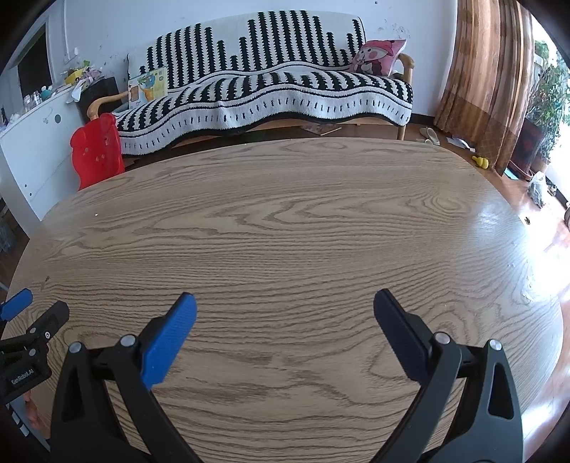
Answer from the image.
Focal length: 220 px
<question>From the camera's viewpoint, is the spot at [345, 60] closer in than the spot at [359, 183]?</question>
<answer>No.</answer>
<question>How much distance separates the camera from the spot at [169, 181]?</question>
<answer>32.4 cm.</answer>
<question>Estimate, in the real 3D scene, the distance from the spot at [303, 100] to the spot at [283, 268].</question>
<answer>78.7 cm.</answer>
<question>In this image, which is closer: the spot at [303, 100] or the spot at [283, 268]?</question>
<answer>The spot at [283, 268].</answer>
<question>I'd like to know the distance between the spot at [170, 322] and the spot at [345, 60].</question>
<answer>149.5 cm.</answer>
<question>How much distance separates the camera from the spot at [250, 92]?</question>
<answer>72.6 cm.</answer>
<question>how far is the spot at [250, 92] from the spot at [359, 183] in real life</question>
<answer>70.4 cm.</answer>
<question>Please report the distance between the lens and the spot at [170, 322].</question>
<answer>8.1 cm.</answer>
